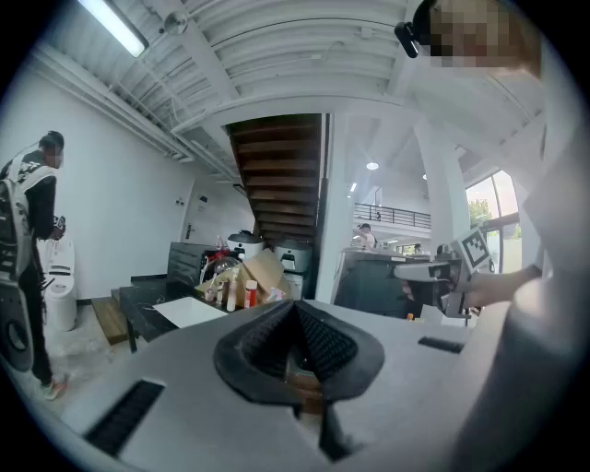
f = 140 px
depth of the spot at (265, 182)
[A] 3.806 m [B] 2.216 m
B
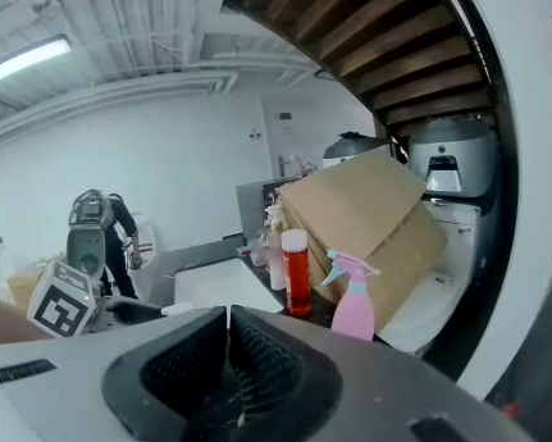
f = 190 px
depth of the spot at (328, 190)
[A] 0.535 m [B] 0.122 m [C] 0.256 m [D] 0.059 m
A
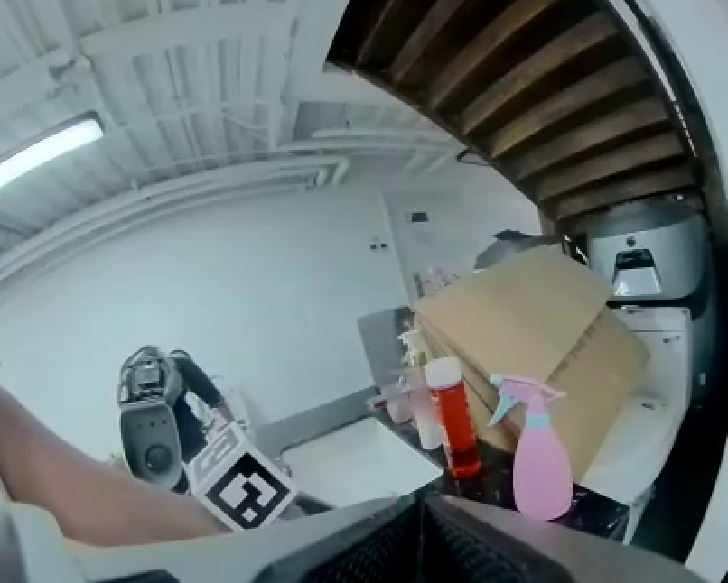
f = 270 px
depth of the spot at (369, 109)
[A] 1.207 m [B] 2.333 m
B
